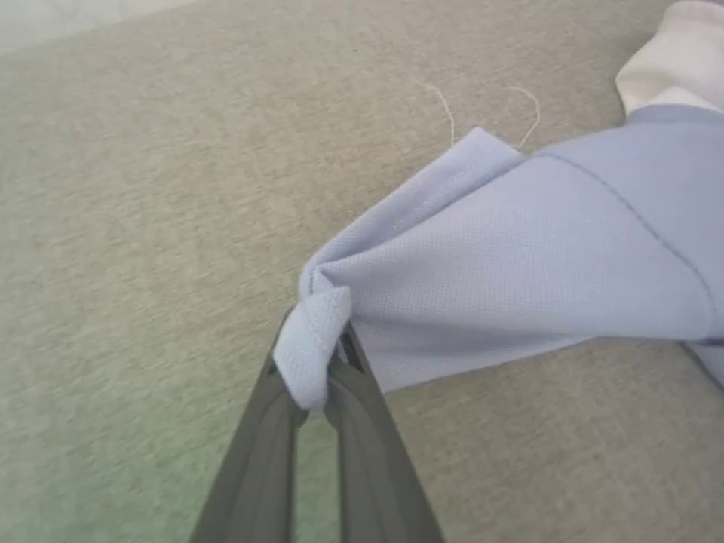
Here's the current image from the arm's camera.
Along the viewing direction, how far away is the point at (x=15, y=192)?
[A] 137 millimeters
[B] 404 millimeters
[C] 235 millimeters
A
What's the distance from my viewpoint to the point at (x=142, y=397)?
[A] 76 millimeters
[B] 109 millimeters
B
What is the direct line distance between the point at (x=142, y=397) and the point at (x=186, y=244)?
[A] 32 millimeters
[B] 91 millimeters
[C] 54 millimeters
C
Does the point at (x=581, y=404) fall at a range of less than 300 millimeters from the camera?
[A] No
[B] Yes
B
